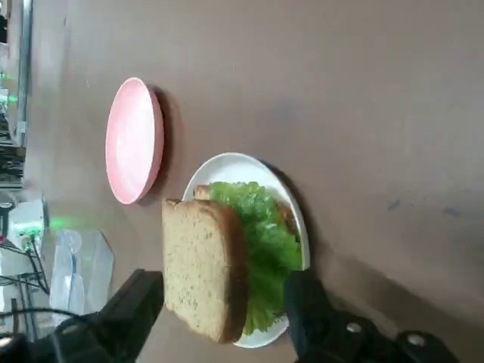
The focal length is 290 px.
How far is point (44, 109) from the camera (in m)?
1.213
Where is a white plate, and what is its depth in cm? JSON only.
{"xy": [229, 166], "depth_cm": 30.2}
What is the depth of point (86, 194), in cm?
73.0
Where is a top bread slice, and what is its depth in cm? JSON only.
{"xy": [206, 257], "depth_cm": 22.3}
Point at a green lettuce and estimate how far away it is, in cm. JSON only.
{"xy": [274, 249], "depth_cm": 22.3}
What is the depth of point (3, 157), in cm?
397.1
